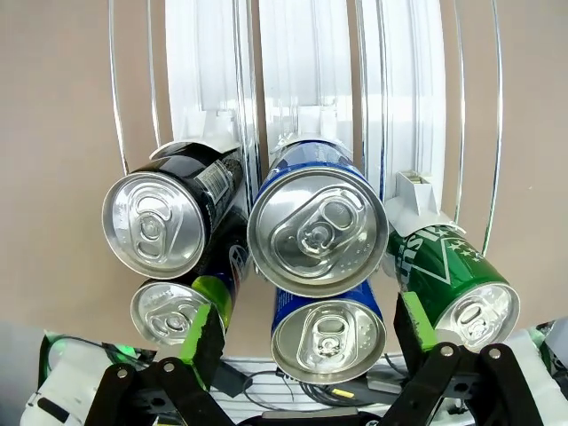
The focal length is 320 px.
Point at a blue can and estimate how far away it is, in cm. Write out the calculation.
Position in the image: (318, 230)
Endpoints: (258, 196), (385, 247)
Span in the image = √((385 − 258)² + (247 − 196)²) = 137 px
Actual span ≈ 5.1 cm
Depth = focal length × actual span ÷ span in the image = 320 × 5.1 ÷ 137 = 11.9 cm
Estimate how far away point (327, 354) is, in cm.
13.3
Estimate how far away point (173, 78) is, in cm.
22.0
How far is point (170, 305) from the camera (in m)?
0.152
